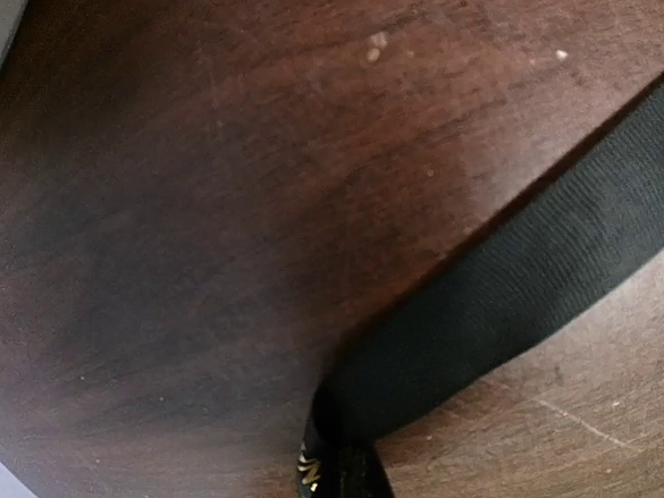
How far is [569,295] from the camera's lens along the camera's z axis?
0.206 ft

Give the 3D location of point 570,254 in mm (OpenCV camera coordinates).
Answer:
(43, 1, 60)

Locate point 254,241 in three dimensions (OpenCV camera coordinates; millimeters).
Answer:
(-14, -1, 69)

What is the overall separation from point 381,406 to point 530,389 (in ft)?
0.112

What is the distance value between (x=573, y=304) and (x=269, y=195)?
61 millimetres

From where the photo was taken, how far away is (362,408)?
3.16 inches

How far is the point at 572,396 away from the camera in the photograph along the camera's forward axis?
7.2cm

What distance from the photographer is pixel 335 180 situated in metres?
0.062

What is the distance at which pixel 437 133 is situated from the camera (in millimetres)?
56

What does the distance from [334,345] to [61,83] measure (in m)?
0.080

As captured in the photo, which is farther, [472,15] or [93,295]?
[93,295]

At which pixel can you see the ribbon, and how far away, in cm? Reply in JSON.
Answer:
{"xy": [510, 292], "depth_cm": 6.4}

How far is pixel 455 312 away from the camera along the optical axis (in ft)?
0.222

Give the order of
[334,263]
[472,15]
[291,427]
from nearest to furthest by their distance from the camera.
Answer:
[472,15]
[334,263]
[291,427]

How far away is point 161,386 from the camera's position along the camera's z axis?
9.1cm

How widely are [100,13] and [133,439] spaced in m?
0.124

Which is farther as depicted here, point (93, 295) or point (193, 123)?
point (93, 295)

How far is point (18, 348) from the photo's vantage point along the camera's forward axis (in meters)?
0.101
